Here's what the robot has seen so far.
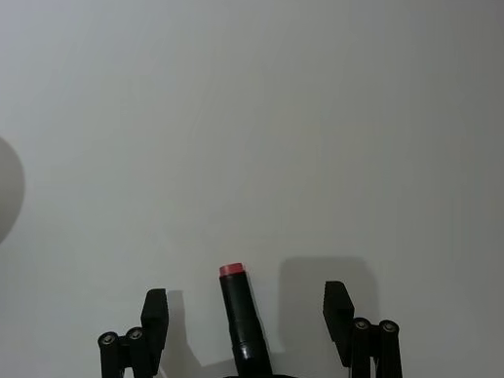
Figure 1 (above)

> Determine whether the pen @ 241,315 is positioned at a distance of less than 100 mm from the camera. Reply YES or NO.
NO
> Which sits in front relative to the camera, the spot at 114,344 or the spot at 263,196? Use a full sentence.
Measured from the camera, the closer of the spot at 114,344 and the spot at 263,196 is the spot at 114,344.
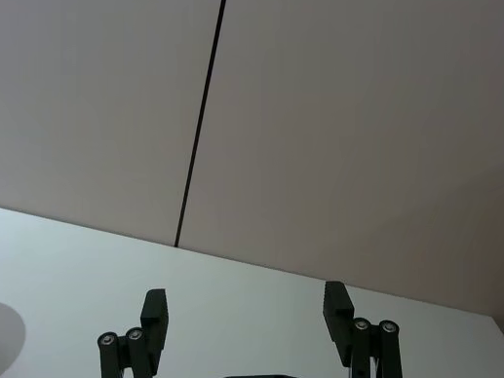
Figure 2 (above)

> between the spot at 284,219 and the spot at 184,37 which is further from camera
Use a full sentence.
Between the spot at 284,219 and the spot at 184,37, the more distant from the lens is the spot at 284,219.
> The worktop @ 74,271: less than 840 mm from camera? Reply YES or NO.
YES
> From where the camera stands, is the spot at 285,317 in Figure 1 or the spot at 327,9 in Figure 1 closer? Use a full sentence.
Measured from the camera, the closer of the spot at 285,317 in Figure 1 and the spot at 327,9 in Figure 1 is the spot at 285,317 in Figure 1.
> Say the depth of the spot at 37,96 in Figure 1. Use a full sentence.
The depth of the spot at 37,96 in Figure 1 is 231 mm.
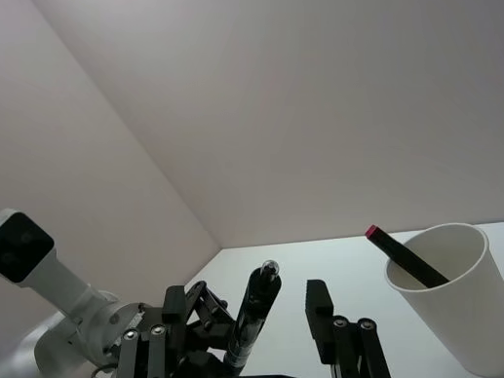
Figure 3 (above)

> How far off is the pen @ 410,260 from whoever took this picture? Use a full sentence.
In camera coordinates, the pen @ 410,260 has a depth of 348 mm.
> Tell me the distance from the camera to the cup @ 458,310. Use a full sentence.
The cup @ 458,310 sits 302 mm from the camera.
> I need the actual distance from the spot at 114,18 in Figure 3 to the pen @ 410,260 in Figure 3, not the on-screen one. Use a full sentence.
From the spot at 114,18 in Figure 3 to the pen @ 410,260 in Figure 3 it is 677 mm.
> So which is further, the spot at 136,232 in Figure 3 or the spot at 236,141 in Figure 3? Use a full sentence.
Between the spot at 136,232 in Figure 3 and the spot at 236,141 in Figure 3, the greater distance from the camera belongs to the spot at 136,232 in Figure 3.
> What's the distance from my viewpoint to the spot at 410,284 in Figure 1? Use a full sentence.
The camera is separated from the spot at 410,284 in Figure 1 by 228 mm.
